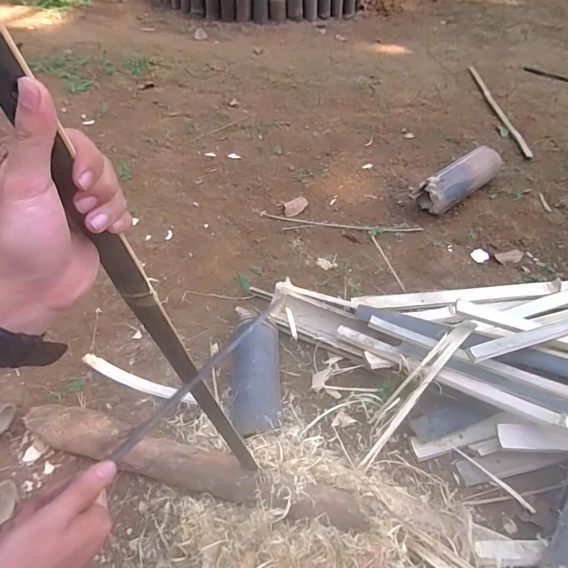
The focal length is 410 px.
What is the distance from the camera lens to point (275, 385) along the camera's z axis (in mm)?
748

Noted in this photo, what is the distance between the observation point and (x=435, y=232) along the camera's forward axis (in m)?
1.18

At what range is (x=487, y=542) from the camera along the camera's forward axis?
23.55 inches

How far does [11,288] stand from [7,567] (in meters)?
0.20

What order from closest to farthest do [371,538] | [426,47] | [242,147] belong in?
1. [371,538]
2. [242,147]
3. [426,47]

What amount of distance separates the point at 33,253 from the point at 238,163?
1208 millimetres

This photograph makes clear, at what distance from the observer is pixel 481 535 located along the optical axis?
2.020ft

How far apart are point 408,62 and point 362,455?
6.415ft

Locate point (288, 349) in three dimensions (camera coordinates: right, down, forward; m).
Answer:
(0.009, 0.139, 0.876)

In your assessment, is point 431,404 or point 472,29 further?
point 472,29

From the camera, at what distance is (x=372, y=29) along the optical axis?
2.33 metres

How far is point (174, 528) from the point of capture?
2.017 ft

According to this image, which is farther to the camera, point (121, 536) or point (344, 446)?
point (344, 446)

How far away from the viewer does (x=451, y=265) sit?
1.09 m

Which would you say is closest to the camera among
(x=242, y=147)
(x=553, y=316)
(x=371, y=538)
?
(x=371, y=538)

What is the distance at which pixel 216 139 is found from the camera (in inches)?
58.68

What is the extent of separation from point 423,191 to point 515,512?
81.7 cm

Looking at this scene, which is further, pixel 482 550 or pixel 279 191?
pixel 279 191

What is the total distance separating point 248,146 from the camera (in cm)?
147.0

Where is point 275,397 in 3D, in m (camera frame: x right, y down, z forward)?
(-0.016, 0.201, 0.732)

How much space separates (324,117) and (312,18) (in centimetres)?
108.1

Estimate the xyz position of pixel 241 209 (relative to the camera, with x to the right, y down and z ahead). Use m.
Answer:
(-0.122, -0.215, 1.198)

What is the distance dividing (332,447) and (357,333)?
23.4 centimetres
